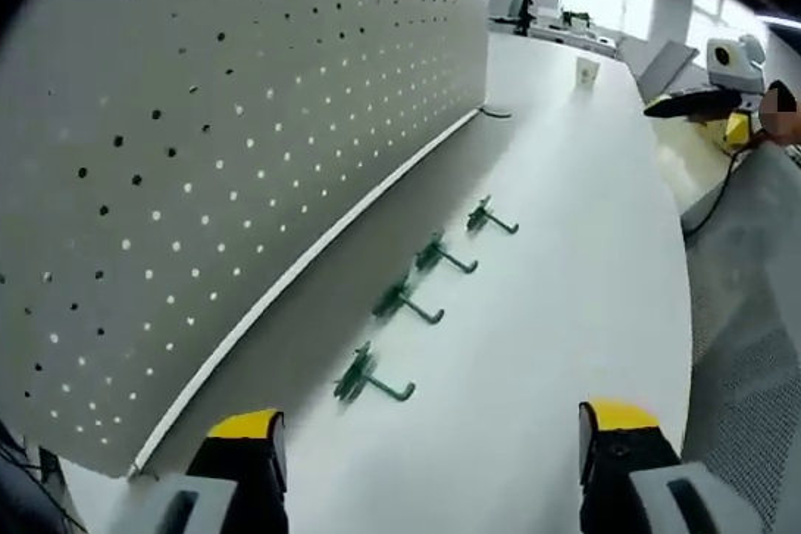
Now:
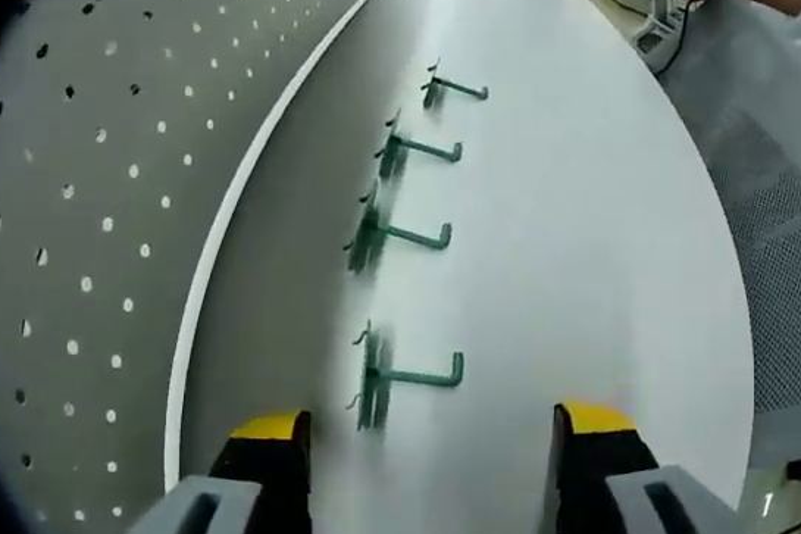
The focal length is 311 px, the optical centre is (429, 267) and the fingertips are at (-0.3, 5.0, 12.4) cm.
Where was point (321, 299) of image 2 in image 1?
[349, 323]
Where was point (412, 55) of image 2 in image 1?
[479, 183]
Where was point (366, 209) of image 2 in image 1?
[399, 282]
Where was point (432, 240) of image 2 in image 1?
[429, 316]
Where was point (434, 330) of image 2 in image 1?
[406, 367]
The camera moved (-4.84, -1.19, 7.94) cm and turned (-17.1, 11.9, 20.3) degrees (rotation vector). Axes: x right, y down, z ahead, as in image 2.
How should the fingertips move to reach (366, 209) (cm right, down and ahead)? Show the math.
Same point in image 1: (399, 282)
Lens distortion: small
With the camera's turn undone = (399, 282) rotated by (17.1, -11.9, -20.3) degrees = (321, 210)
Disparity in x = 321 − 366 = -45 px
Pixels from centre = 321 − 429 = -108 px
Depth = (focal length × move right − pixels from centre × move ahead) / disparity = (311 × (-4.84) − (-108) × 7.94) / (-45) = (-1505.24 − (-857.52)) / (-45) = -647.72 / (-45) = 14.4 cm
Right of the camera = (x − centre x) × depth / focal length = (366 − 429) × 14.4 / 311 = -2.9 cm
Down from the camera = (y − centre y) × depth / focal length = (209 − 267) × 14.4 / 311 = -2.7 cm
From the fingertips = (right, down, depth) − fingertips = (-2.9, -2.7, 14.4) − (-0.3, 5.0, 12.4) = (-2.6, -7.7, 2.0) cm
If I closed now, would that point be between the fingertips? no
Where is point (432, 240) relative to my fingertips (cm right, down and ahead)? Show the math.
Same point in image 1: (429, 316)
Lens distortion: small
With the camera's turn undone = (429, 316) rotated by (17.1, -11.9, -20.3) degrees = (365, 233)
Disparity in x = 365 − 432 = -67 px
Pixels from centre = 365 − 429 = -64 px
Depth = (focal length × move right − pixels from centre × move ahead) / disparity = (311 × (-4.84) − (-64) × 7.94) / (-67) = (-1505.24 − (-508.16)) / (-67) = -997.08 / (-67) = 14.9 cm
Right of the camera = (x − centre x) × depth / focal length = (432 − 429) × 14.9 / 311 = 0.1 cm
Down from the camera = (y − centre y) × depth / focal length = (240 − 267) × 14.9 / 311 = -1.3 cm
From the fingertips = (right, down, depth) − fingertips = (0.1, -1.3, 14.9) − (-0.3, 5.0, 12.4) = (0.4, -6.3, 2.5) cm
If I closed now, would that point be between the fingertips? no
